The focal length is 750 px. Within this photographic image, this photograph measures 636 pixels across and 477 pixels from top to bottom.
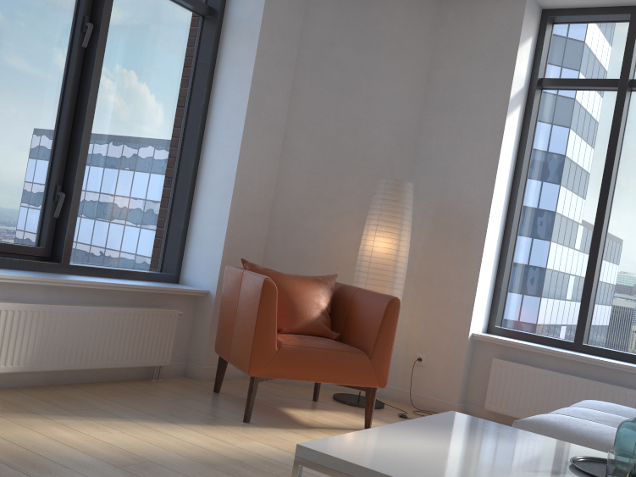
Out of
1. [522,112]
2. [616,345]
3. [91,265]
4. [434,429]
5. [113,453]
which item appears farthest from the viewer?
[522,112]

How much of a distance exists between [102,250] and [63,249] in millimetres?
418

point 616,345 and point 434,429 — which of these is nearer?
point 434,429

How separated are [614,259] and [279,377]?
261 centimetres

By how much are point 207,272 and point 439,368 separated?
1.76m

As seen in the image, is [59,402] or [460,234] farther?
[460,234]

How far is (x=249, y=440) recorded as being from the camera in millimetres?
3653

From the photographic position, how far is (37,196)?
429 cm

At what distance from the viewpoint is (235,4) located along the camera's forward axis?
517 centimetres

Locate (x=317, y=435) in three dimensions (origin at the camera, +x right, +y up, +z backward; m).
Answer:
(0.00, -1.06, -4.00)

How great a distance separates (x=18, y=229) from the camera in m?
4.21

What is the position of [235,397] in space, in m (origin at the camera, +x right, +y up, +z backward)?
(-0.51, -0.99, -4.61)

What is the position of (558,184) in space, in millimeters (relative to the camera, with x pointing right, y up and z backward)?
(1740, 391, -5475)

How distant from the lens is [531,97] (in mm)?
5526

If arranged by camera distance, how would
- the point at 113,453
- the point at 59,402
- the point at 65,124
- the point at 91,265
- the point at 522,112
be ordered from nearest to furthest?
the point at 113,453 → the point at 59,402 → the point at 65,124 → the point at 91,265 → the point at 522,112

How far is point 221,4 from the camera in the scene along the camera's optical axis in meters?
5.18

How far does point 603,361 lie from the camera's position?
4.79 metres

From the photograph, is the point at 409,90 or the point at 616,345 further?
the point at 409,90

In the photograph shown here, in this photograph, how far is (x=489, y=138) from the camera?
530cm

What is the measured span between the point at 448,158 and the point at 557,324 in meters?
1.41

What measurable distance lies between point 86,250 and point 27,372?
921 millimetres

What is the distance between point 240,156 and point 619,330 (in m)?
2.83

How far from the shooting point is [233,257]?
5.09m
